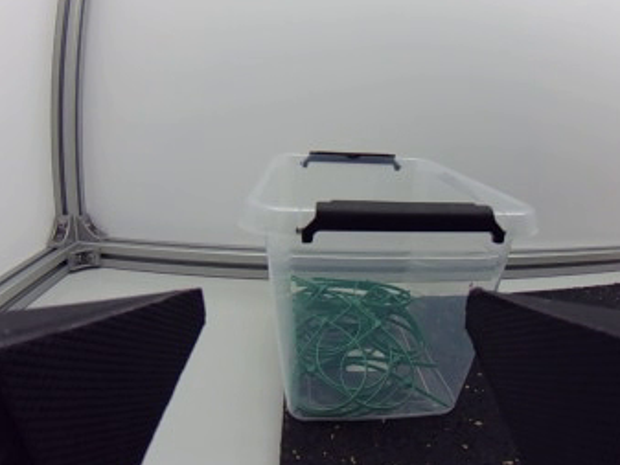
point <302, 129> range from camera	60.2 cm
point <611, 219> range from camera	64.1 cm
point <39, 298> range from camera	48.3 cm
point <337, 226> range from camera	22.7 cm
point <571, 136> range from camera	59.9 cm
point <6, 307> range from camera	41.5 cm
